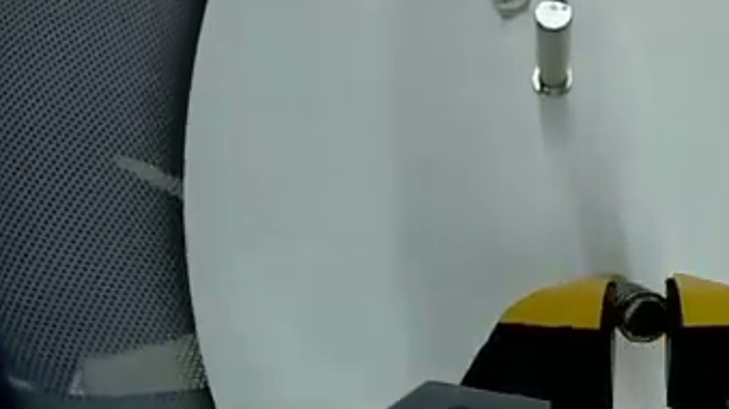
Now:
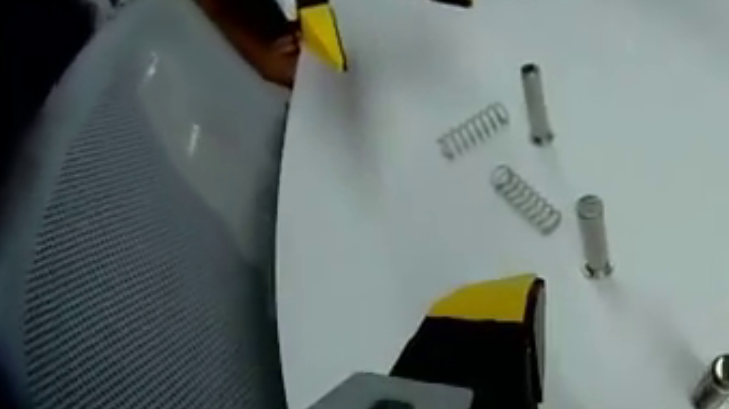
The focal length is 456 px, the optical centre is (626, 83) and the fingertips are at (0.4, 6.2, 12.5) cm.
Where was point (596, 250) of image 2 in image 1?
[555, 63]
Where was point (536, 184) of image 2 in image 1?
out of view
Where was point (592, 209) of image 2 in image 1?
[558, 18]
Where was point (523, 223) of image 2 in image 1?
out of view
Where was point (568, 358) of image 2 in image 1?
[491, 180]
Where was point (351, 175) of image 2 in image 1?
out of view
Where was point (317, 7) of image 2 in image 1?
out of view
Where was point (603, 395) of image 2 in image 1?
[520, 241]
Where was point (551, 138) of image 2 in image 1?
out of view
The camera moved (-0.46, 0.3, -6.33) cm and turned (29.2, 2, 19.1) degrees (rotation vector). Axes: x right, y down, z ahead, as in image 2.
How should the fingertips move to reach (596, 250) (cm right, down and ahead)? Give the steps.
Match in image 1: (555, 63)
Lens distortion: too large to triangulate
Depth by eye ~ 21.2 cm
Right of the camera ~ -1.5 cm
Down from the camera ~ 8.2 cm
Offset = (right, down, depth) - fingertips = (-1.5, 8.2, 21.2) - (0.4, 6.2, 12.5) = (-1.9, 2.0, 8.7) cm
Between the fingers? no
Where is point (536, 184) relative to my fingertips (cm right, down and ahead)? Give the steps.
Match in image 1: out of view, so can't triangulate
Depth by eye ~ 27.6 cm
Right of the camera ~ -5.6 cm
Down from the camera ~ 6.3 cm
Offset = (right, down, depth) - fingertips = (-5.6, 6.3, 27.6) - (0.4, 6.2, 12.5) = (-6.0, 0.1, 15.1) cm
Between the fingers? no
